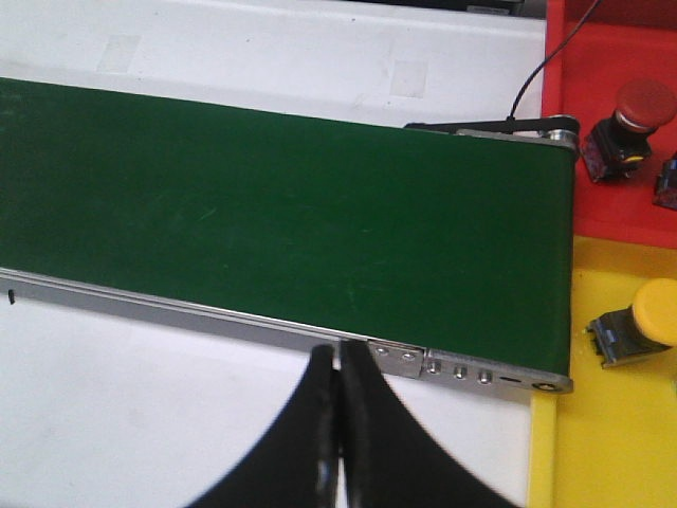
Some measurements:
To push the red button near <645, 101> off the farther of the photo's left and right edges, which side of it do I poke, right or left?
Right.

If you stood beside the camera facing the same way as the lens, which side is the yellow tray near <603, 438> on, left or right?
Right.

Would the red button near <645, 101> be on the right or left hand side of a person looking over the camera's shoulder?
Right.

